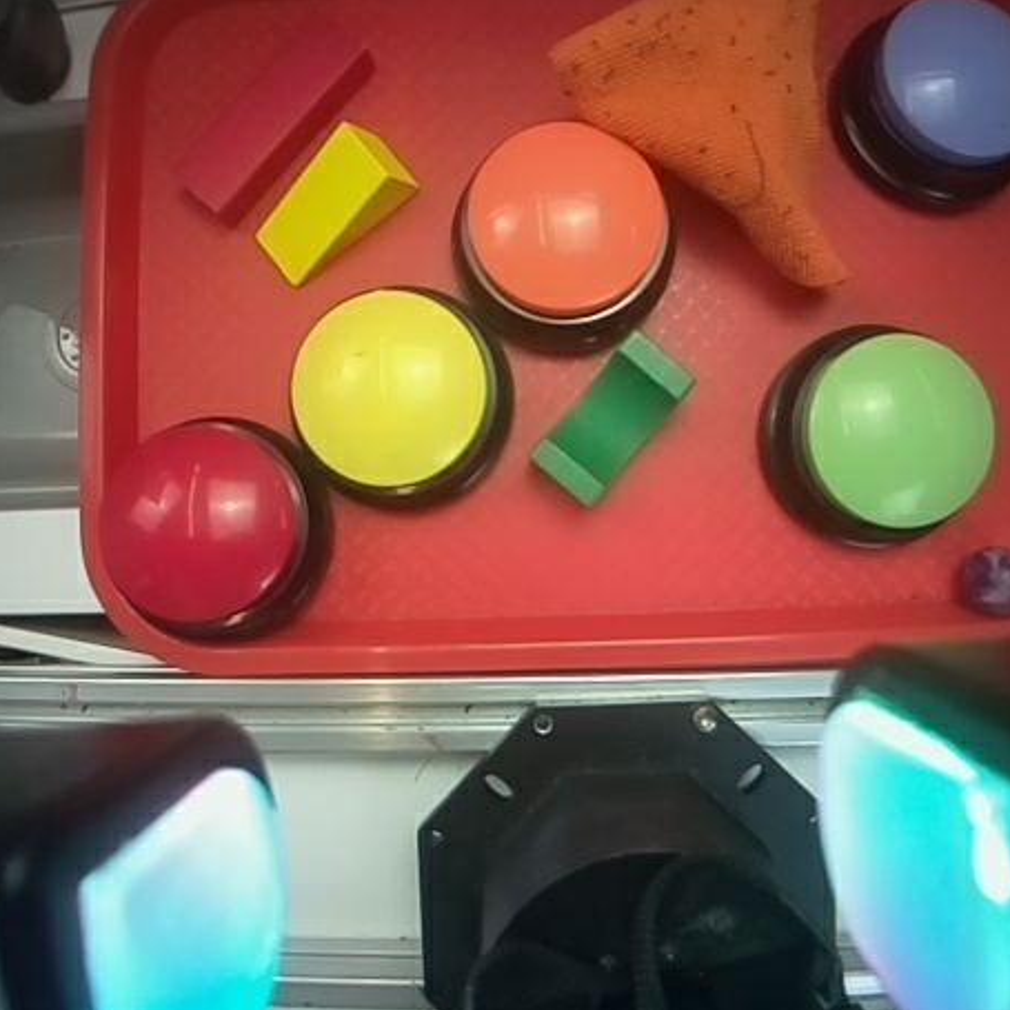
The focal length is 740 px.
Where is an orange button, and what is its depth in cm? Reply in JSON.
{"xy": [562, 220], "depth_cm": 26.0}
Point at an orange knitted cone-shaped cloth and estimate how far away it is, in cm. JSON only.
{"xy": [738, 96], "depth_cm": 24.4}
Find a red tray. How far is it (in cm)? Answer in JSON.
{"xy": [147, 249], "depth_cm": 29.4}
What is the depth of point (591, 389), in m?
0.275
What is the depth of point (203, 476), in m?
0.261
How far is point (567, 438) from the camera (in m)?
0.272
